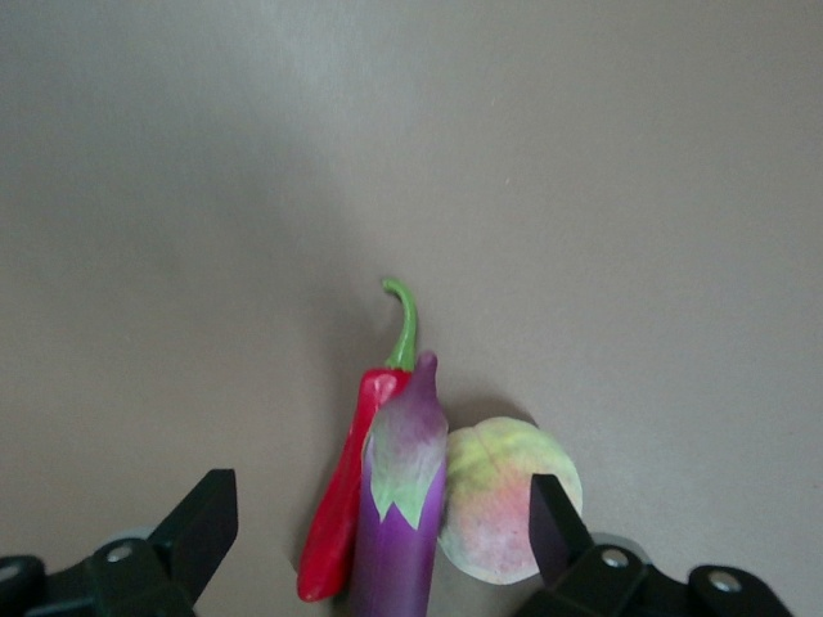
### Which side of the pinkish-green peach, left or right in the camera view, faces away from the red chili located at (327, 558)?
right

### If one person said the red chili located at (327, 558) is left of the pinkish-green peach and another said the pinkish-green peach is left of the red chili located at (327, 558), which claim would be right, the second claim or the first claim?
the first claim

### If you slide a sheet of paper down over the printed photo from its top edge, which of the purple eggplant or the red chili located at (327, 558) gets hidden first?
the purple eggplant

